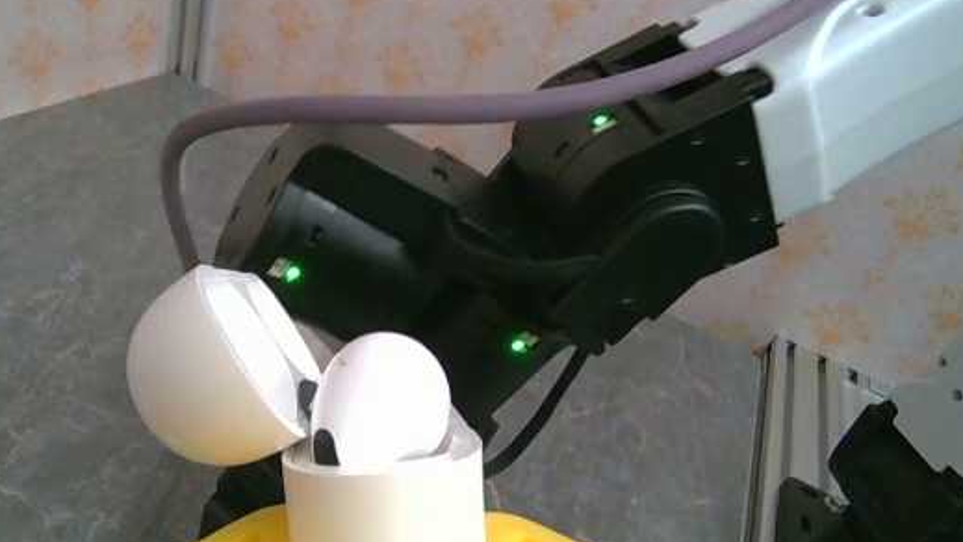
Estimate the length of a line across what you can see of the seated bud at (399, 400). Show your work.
Actual span ≈ 1.4 cm
Endpoints: (316, 400), (449, 400)
Apparent span = 449 - 316 = 133 px
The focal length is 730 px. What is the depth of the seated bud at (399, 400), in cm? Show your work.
Distance from the camera = focal length * actual span / apparent span = 730 * 1.4 / 133 = 7.7 cm
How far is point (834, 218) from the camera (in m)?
0.642
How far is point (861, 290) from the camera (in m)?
0.657
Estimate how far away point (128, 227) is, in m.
0.586
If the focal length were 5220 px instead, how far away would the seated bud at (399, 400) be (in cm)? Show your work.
Distance from the camera = focal length * actual span / apparent span = 5220 * 1.4 / 133 = 54.9 cm
